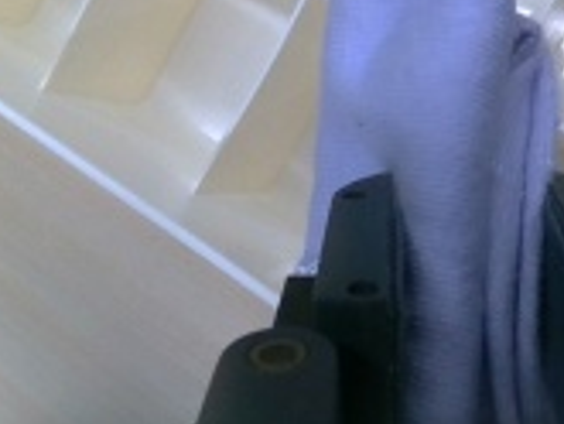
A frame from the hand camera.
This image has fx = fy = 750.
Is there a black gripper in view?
Yes, part of a black gripper can be seen.

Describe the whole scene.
A black gripper holds a folded piece of pale purple fabric between its jaws. Behind it is a cream-white tray or organiser divided into compartments, resting on a light wood-grain surface.

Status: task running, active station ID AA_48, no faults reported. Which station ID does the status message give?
Station AA_48

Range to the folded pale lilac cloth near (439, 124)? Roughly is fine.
Around 93 mm

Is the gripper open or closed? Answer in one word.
Closed

